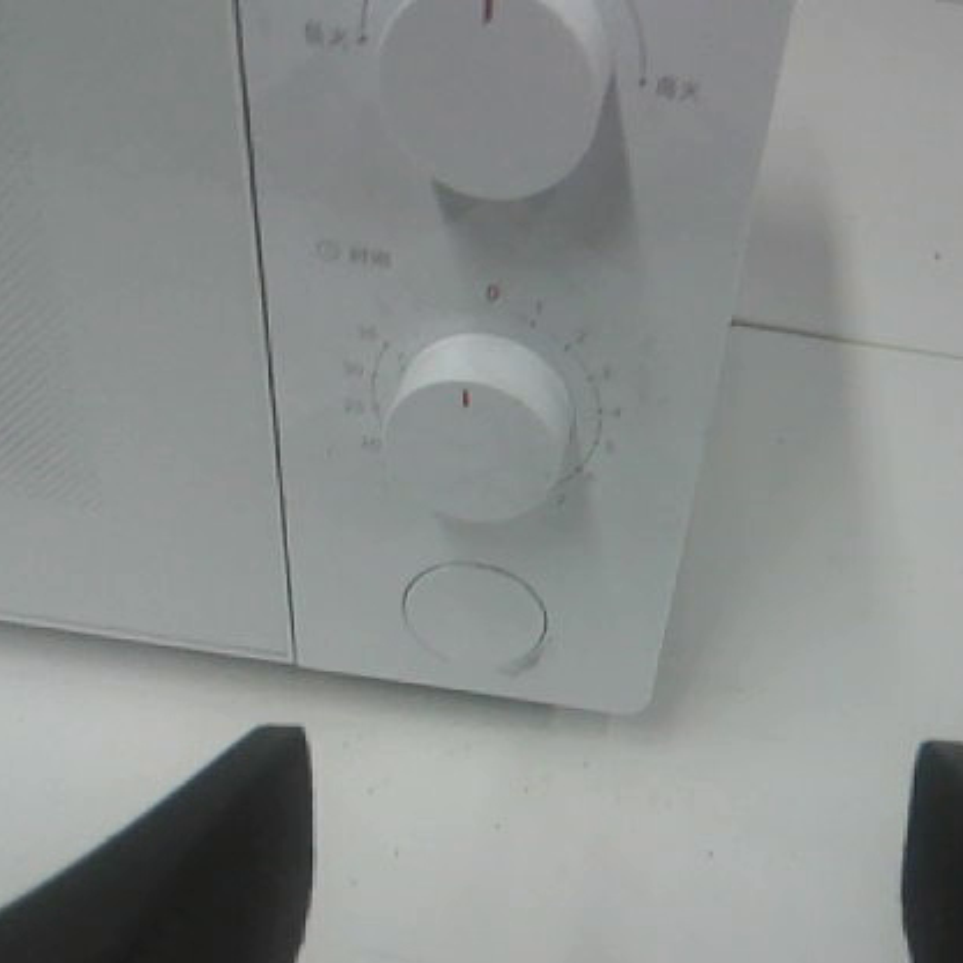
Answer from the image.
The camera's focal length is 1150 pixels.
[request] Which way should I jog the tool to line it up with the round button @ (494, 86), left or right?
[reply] I'm going with left.
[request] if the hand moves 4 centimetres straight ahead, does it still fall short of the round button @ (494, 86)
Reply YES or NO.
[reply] YES
